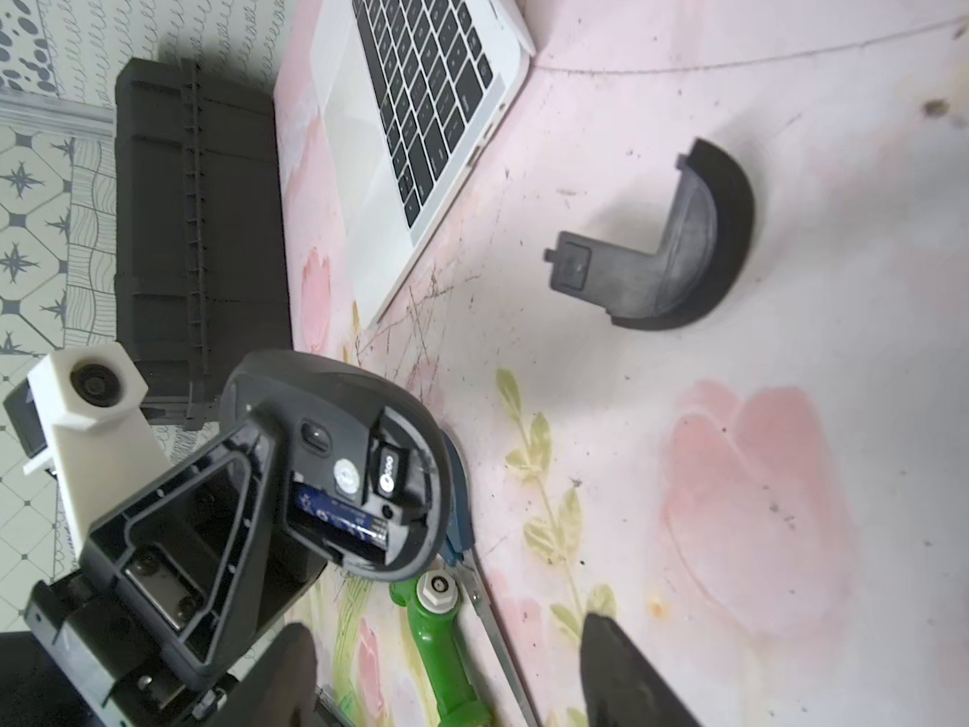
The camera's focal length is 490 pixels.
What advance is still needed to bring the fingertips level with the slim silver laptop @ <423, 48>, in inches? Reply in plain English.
The along-axis distance from the fingertips to the slim silver laptop @ <423, 48> works out to 10.8 in.
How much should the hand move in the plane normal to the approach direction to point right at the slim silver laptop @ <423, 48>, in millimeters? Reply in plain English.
To line the gripper up with the slim silver laptop @ <423, 48> in its own frame, it should move 15 mm left and 118 mm up.
